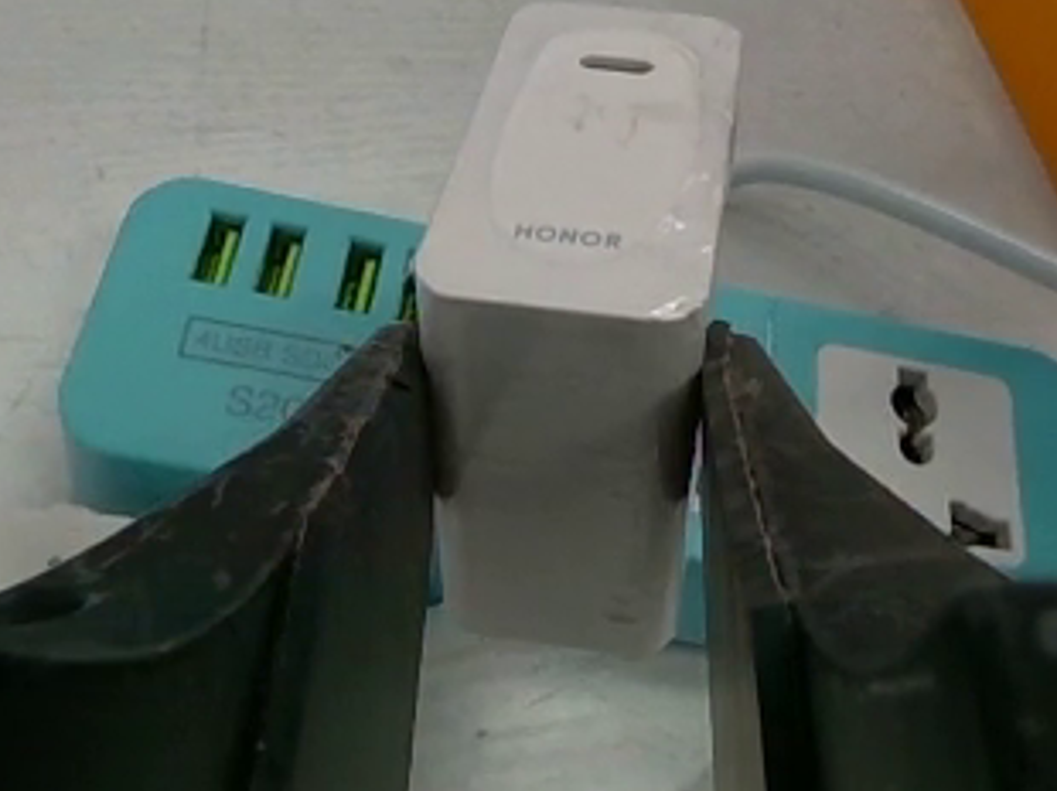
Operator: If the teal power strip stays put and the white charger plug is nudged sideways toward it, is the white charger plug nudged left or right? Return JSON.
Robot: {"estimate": "right"}
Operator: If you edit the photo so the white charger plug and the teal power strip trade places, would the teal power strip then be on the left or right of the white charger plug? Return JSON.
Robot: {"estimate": "left"}
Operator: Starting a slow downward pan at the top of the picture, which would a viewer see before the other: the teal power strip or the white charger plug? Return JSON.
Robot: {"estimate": "the white charger plug"}
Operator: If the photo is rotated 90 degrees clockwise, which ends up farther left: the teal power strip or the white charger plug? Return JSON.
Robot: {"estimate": "the teal power strip"}
